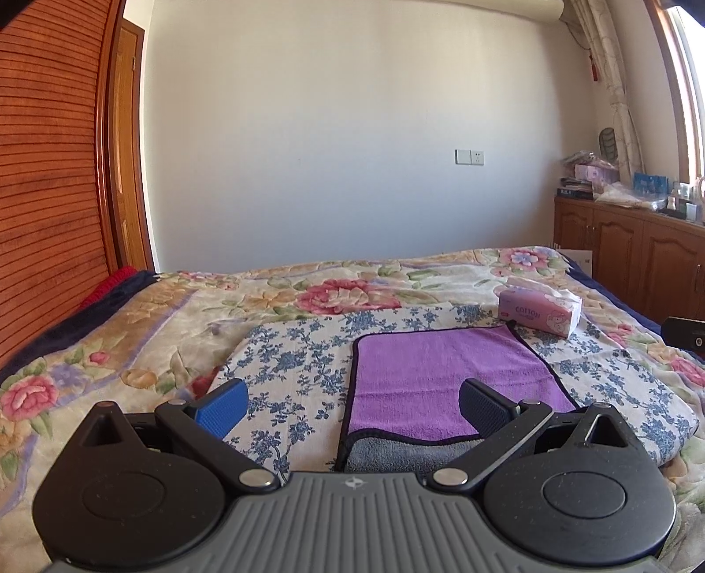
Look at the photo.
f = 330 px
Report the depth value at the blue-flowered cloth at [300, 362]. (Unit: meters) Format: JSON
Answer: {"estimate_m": 0.499}
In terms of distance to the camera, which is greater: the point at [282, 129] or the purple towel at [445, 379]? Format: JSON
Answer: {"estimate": "point at [282, 129]"}
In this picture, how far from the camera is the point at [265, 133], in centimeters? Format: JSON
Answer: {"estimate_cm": 155.8}
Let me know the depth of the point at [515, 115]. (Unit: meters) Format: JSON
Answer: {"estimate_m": 1.514}
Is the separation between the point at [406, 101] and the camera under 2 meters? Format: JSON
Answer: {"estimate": true}
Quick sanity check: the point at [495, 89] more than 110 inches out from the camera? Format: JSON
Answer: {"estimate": false}
